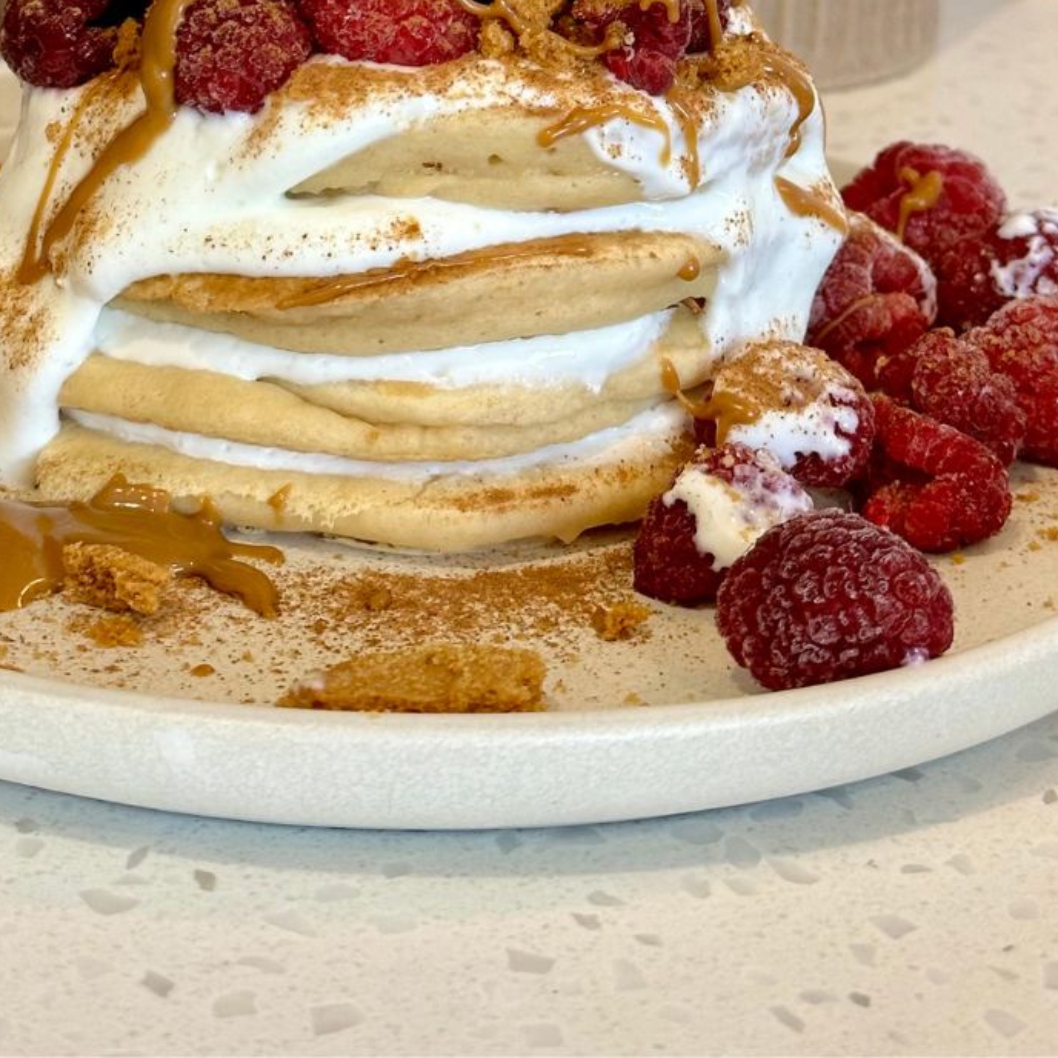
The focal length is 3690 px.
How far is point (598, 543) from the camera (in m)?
0.44
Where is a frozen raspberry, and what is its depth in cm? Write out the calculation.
Position in the image: (831, 603)
Edges: (715, 608), (951, 598)
Size in the image = √((951 - 715)² + (608 - 598)²) = 236 px
Real size ≈ 2.5 cm
Distance = focal length · real size / size in the image = 3690 · 2.5 / 236 = 39.1 cm
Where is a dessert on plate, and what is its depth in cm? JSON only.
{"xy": [389, 183], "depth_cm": 42.5}
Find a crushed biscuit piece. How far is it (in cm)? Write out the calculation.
Position in the image: (428, 680)
Edges: (279, 703), (540, 677)
Size in the image = √((540 - 279)² + (703 - 677)²) = 262 px
Real size ≈ 2.8 cm
Distance = focal length · real size / size in the image = 3690 · 2.8 / 262 = 39.4 cm
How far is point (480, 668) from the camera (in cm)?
38.9
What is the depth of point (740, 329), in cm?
45.1
